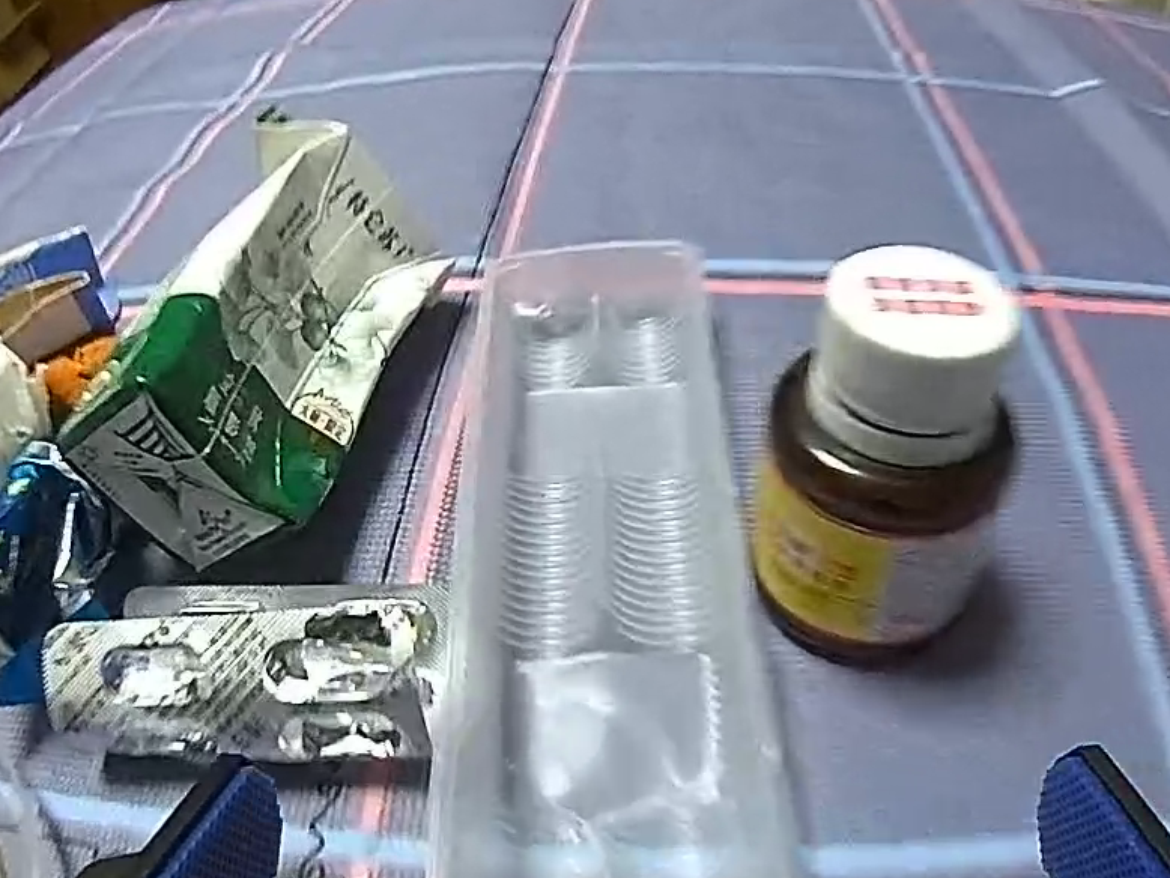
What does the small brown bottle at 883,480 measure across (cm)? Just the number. 4.0
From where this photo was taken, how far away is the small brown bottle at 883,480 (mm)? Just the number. 141
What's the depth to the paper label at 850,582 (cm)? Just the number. 15.3
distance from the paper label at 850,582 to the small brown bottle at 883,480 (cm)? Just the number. 2.1
